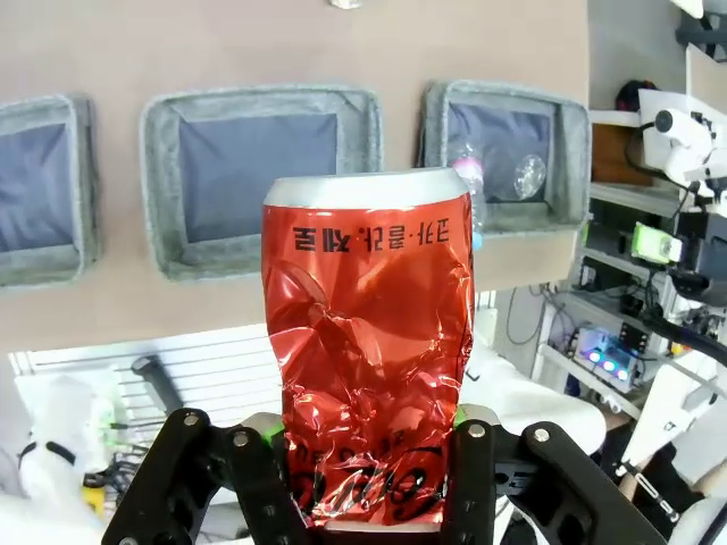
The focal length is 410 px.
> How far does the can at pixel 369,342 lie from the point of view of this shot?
9.7 cm
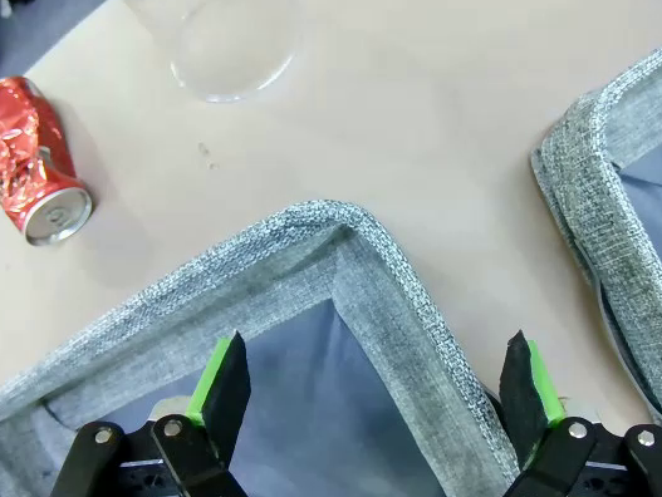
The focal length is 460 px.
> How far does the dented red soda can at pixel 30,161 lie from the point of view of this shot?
23.9 cm
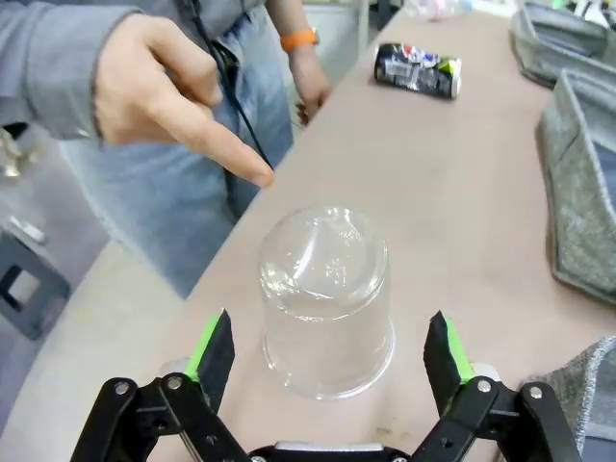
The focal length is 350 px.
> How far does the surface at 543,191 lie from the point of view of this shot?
29.9 cm
